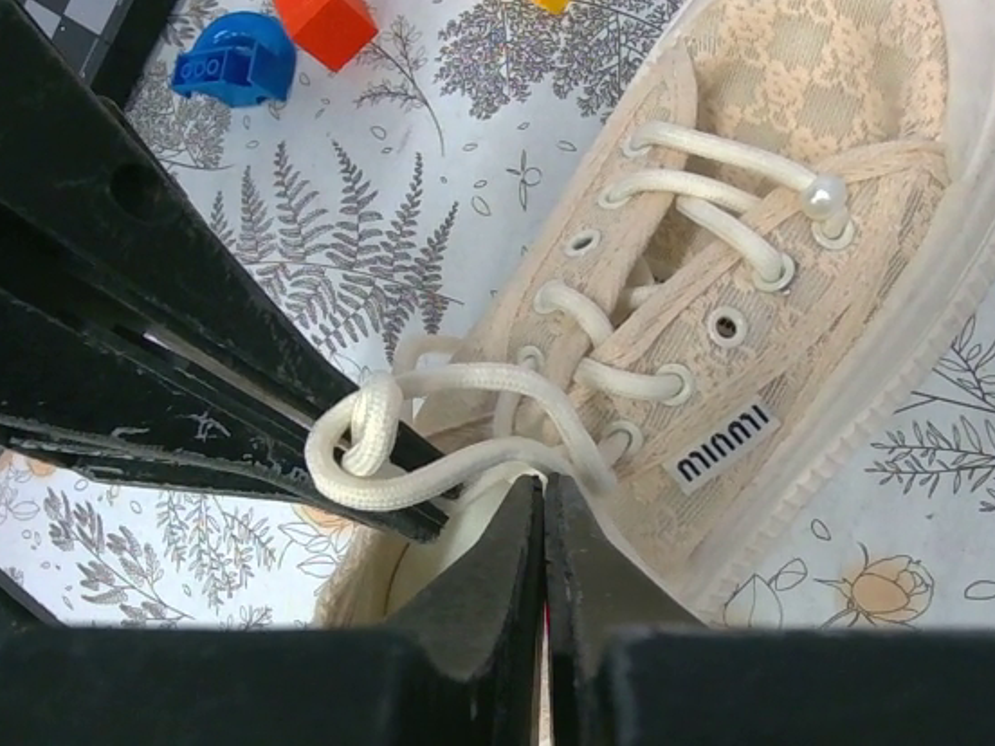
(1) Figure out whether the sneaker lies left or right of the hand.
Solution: right
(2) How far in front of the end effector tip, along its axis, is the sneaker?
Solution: roughly 4.0 centimeters
